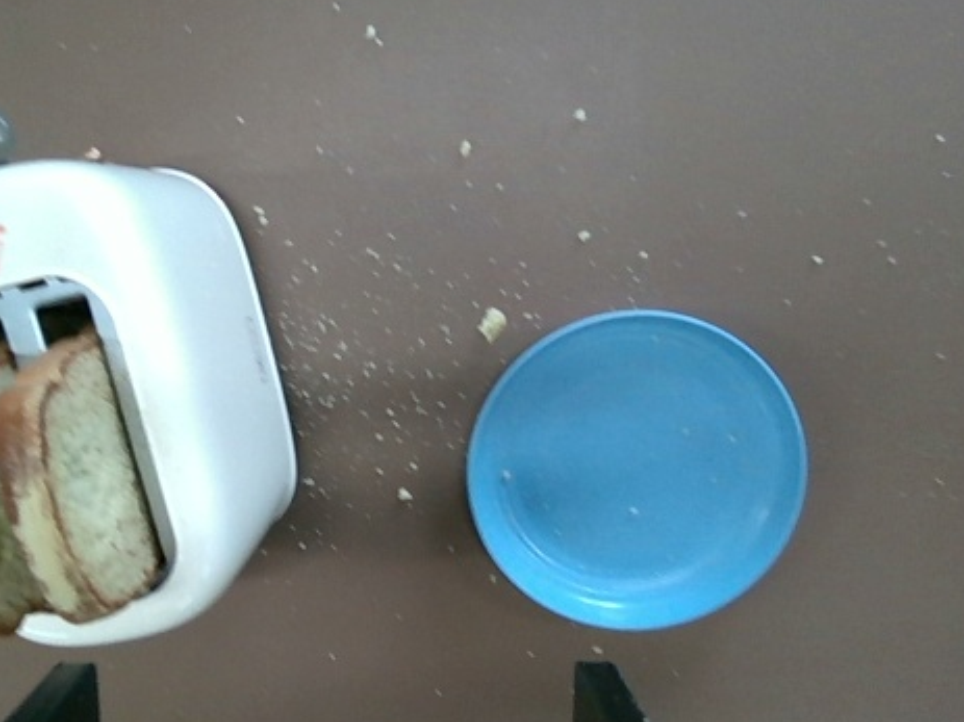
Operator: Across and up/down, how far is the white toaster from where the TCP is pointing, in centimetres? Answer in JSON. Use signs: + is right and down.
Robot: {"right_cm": -14.5, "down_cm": -9.8}
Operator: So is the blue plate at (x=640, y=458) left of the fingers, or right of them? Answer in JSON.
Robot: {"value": "right"}
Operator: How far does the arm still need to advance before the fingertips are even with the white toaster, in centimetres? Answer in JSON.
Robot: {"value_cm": 18.6}
